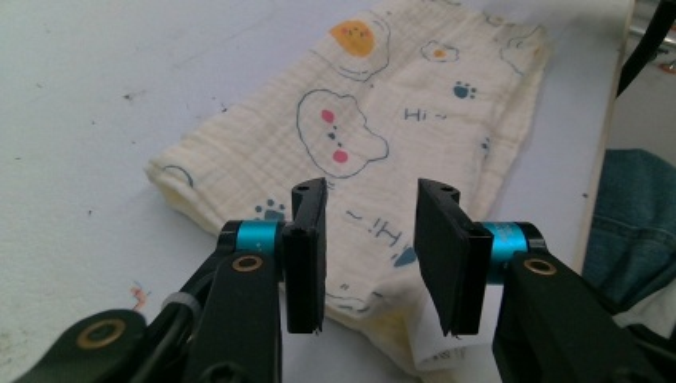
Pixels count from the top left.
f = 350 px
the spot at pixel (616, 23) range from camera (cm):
33.4
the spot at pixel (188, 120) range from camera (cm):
20.3
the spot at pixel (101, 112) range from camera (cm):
20.2
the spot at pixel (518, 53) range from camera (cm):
27.8
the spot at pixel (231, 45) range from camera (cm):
25.8
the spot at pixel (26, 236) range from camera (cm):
14.9
